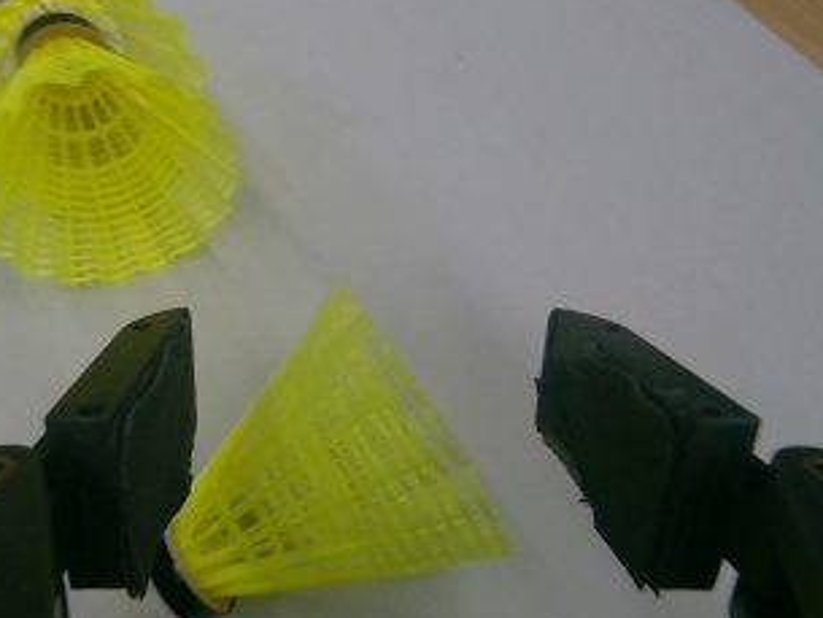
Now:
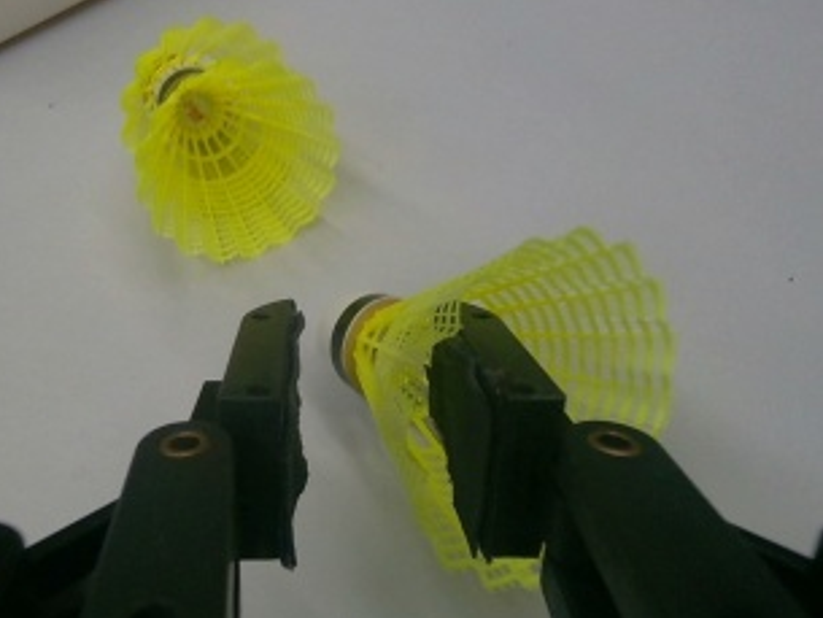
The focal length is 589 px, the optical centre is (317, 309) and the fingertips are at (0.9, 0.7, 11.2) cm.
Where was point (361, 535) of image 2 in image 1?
out of view
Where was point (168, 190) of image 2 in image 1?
[15, 174]
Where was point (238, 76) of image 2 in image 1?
[129, 44]
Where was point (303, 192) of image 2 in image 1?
[188, 211]
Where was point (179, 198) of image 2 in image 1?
[29, 187]
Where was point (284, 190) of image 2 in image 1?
[166, 201]
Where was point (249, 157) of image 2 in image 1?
[130, 147]
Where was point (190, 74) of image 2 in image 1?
[66, 21]
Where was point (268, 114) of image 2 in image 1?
[160, 104]
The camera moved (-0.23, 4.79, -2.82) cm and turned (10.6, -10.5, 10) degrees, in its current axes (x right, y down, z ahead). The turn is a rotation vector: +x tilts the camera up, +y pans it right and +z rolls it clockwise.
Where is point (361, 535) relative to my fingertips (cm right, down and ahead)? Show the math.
Match in image 1: out of view, so can't triangulate
Estimated depth ≈ 14.3 cm
Right of the camera = (x − centre x) × depth ÷ focal length = (361 − 317) × 14.3 ÷ 589 = 1.1 cm
Down from the camera = (y − centre y) × depth ÷ focal length = (535 − 309) × 14.3 ÷ 589 = 5.5 cm
Offset = (right, down, depth) − fingertips = (1.1, 5.5, 14.3) − (0.9, 0.7, 11.2) = (0.2, 4.8, 3.1) cm
If I closed now, would that point be between the fingertips? no
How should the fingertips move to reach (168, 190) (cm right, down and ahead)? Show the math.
Match in image 1: (15, 174)
Lens distortion: small
With the camera's turn undone = (15, 174) rotated by (-10.6, 10.5, -10) degrees = (137, 331)
Parallax in y = 331 − 190 = 141 px
Pixels from centre = 331 − 309 = 22 px
Depth = (focal length × move down − pixels from centre × move ahead) ÷ parallax = (589 × 4.79 − 22 × (-2.82)) ÷ 141 = (2821.31 − (-62.04)) ÷ 141 = 2883.35 ÷ 141 = 20.4 cm
Right of the camera = (x − centre x) × depth ÷ focal length = (168 − 317) × 20.4 ÷ 589 = -5.2 cm
Down from the camera = (y − centre y) × depth ÷ focal length = (190 − 309) × 20.4 ÷ 589 = -4.1 cm
Offset = (right, down, depth) − fingertips = (-5.2, -4.1, 20.4) − (0.9, 0.7, 11.2) = (-6.1, -4.8, 9.2) cm
If I closed now, would that point be between the fingertips? no
